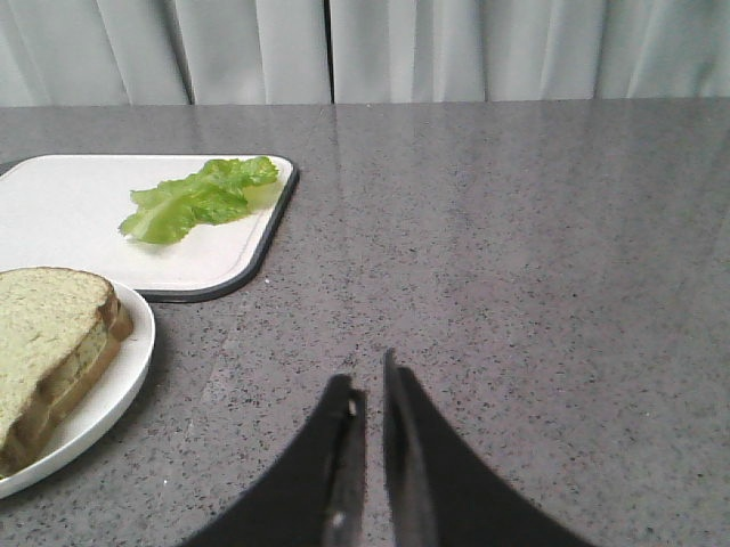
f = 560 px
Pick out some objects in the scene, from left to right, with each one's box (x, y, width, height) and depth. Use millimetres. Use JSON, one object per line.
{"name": "bread slice", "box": [0, 267, 133, 209], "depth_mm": 324}
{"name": "white plate", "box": [0, 281, 155, 218], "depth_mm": 327}
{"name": "white plate", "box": [0, 154, 297, 147], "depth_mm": 518}
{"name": "green lettuce leaf", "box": [119, 156, 162, 88], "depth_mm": 489}

